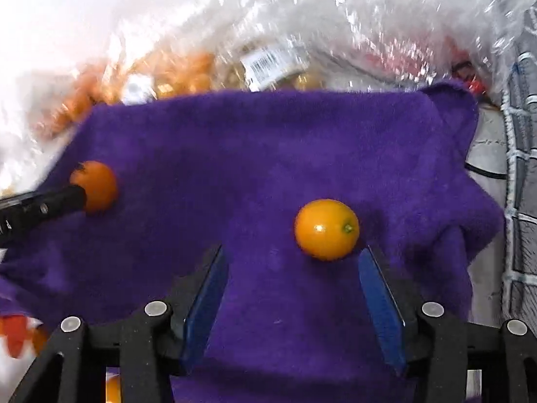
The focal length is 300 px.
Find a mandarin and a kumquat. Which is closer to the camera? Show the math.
Mandarin: at (96, 185), depth ≈ 19.9 cm
Kumquat: at (326, 229), depth ≈ 14.9 cm
Comparison: 14.9 < 19.9
Closer: kumquat
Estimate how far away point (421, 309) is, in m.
0.073
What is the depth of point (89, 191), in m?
0.195
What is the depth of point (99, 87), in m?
0.335
